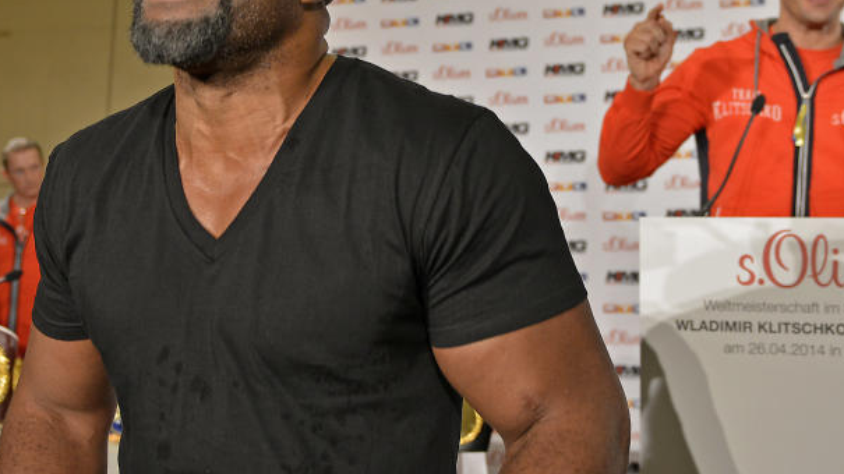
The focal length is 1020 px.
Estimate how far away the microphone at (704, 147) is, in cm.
294.7
